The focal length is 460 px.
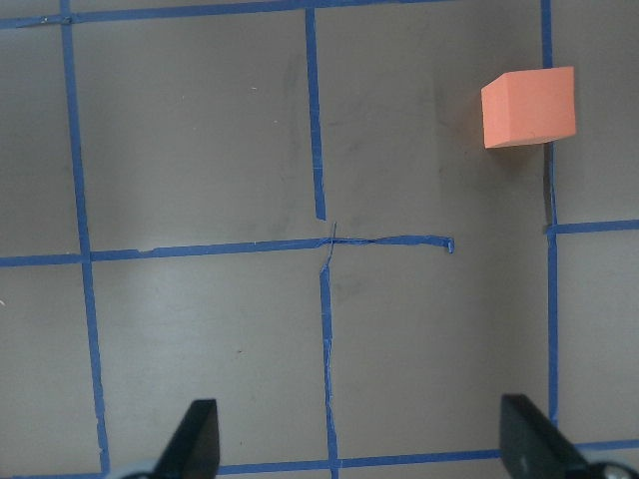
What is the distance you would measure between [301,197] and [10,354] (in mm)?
348

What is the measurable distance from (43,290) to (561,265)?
1.772 ft

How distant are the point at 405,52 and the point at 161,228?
0.305 metres

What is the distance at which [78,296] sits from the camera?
481mm

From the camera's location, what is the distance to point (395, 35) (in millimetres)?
462

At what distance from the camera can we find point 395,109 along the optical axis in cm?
46.8

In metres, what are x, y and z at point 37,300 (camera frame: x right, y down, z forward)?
(-0.295, 0.062, 0.481)

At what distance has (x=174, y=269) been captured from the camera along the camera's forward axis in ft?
1.574

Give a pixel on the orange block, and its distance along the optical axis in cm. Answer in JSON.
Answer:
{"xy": [529, 107], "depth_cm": 41.0}

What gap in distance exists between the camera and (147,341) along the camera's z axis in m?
0.486

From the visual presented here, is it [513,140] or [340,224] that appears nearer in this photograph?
[513,140]

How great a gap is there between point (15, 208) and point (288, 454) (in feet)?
1.258

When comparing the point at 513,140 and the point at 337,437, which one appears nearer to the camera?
the point at 513,140

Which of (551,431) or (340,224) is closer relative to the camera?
(551,431)

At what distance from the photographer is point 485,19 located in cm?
46.2

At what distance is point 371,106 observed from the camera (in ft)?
1.535

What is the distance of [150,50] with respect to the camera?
46.1cm

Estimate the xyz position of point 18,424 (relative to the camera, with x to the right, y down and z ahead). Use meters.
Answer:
(-0.323, 0.196, 0.492)
